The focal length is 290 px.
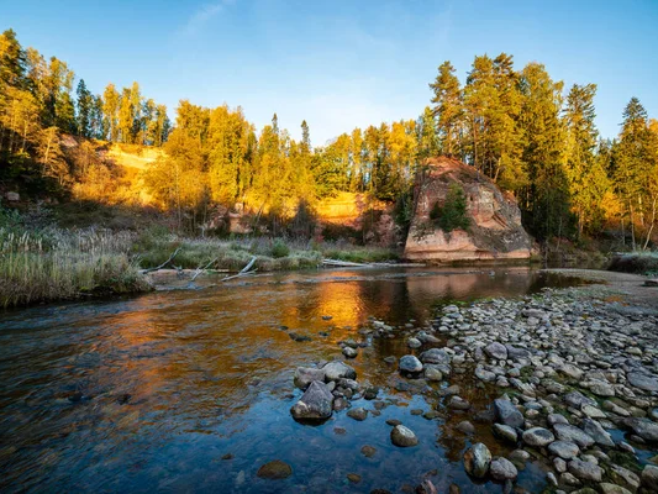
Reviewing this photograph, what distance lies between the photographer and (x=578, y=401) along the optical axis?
9.33ft

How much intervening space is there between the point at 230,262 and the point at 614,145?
53761 millimetres

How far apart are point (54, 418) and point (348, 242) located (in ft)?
134

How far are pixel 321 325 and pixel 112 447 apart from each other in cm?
415

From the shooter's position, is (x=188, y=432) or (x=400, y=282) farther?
(x=400, y=282)

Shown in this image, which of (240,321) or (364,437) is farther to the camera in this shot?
(240,321)

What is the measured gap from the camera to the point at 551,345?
4504 mm

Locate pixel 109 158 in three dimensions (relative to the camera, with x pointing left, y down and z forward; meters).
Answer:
(35.38, -14.30, 48.40)

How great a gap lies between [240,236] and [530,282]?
113 ft

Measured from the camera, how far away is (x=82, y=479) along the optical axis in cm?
210

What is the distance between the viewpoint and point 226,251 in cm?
1896

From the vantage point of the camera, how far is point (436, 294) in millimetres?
10184

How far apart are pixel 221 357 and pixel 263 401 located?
1530mm

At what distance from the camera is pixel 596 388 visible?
313 cm

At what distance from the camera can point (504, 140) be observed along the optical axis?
33699 mm

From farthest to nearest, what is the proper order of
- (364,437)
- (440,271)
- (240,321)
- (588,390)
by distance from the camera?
(440,271) → (240,321) → (588,390) → (364,437)

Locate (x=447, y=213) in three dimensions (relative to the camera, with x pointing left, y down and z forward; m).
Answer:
(-12.28, -3.50, 29.24)

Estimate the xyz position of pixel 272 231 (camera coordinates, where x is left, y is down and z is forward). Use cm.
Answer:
(819, -228, 4287)

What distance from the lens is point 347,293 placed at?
34.5ft

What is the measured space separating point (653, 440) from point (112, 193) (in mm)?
50517

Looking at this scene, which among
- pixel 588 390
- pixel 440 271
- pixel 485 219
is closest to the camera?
pixel 588 390

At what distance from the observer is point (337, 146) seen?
189 feet

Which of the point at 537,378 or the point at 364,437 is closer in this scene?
the point at 364,437
